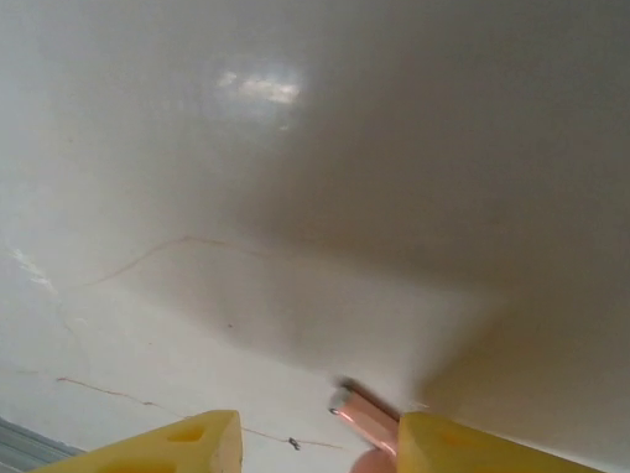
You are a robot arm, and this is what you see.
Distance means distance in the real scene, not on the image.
Say how far the spot at pixel <69, 204> is from the spot at pixel <124, 214>. 1.2 cm
The spot at pixel <411, 457> vs the spot at pixel <261, 417>, which is nearer the lens? the spot at pixel <411, 457>
Camera-to-spot at pixel <374, 394> range? 9.6 cm
Tell me how far into the scene the spot at pixel <124, 214> sits, measured from the camera. 8.6 cm
I wonder if the spot at pixel <69, 204> is further away from the camera than the spot at pixel <420, 40>. Return a boolean. true
How far away does the spot at pixel <272, 206> sit from the point where this was shot? 7.2 cm
How far does the spot at pixel <261, 417> sit from the spot at pixel <411, 457>? 5.0 cm
Determine the distance from the spot at pixel <272, 206> to the spot at pixel <420, 40>. 3.2 cm
